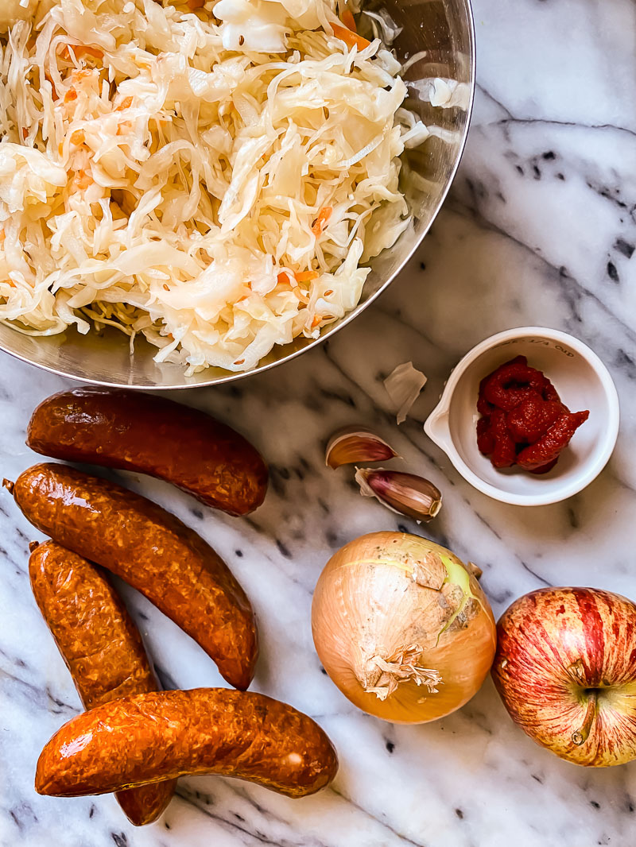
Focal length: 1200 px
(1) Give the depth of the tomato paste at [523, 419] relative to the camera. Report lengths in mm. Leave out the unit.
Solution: 508
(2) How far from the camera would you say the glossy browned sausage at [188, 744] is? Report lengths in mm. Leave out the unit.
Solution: 496
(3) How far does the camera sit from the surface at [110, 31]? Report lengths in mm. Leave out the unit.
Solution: 463
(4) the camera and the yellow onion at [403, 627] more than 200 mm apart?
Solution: yes
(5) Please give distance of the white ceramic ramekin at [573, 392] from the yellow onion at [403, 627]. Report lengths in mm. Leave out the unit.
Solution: 129
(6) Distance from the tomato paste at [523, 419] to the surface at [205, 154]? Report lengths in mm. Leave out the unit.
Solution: 171
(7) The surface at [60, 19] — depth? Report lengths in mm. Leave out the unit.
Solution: 459
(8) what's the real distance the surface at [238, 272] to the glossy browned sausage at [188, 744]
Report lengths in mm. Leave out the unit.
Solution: 195
